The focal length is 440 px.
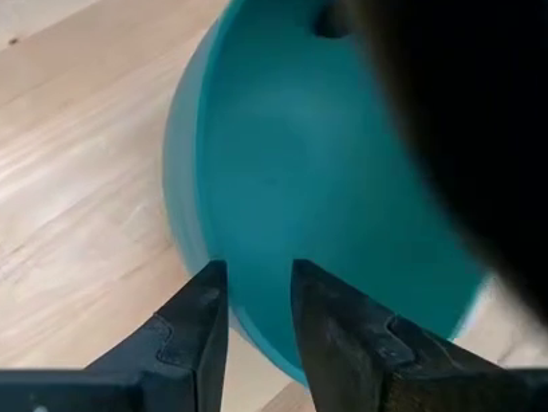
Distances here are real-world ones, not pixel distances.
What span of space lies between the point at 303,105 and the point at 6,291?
0.549 ft

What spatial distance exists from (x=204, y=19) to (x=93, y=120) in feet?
0.309

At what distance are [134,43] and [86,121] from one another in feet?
0.184

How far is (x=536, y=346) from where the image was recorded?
285mm

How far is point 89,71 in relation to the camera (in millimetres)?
234

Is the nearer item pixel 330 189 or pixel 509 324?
pixel 330 189

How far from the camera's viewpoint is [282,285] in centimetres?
18.1

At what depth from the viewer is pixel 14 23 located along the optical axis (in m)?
0.227

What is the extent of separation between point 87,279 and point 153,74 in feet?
0.399

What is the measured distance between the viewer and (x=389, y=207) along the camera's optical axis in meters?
0.200

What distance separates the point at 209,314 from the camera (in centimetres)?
7.4

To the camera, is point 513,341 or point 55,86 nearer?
point 55,86

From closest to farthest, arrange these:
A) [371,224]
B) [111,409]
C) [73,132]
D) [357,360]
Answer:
1. [111,409]
2. [357,360]
3. [371,224]
4. [73,132]

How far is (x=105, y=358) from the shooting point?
2.33 inches

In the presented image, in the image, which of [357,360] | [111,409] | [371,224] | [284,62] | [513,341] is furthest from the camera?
[513,341]

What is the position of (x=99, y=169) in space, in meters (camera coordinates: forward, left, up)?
(0.225, 0.094, 0.020)

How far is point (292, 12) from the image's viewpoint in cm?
16.4

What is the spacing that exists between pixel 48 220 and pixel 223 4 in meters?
0.168

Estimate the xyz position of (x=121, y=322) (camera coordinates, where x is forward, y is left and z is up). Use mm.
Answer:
(212, 78, -59)

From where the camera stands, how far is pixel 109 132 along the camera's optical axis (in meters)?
0.231

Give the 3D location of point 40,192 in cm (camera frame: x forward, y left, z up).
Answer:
(21.3, 12.1, 0.7)

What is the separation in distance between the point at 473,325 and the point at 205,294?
24.0 cm

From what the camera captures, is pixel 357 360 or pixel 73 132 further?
pixel 73 132
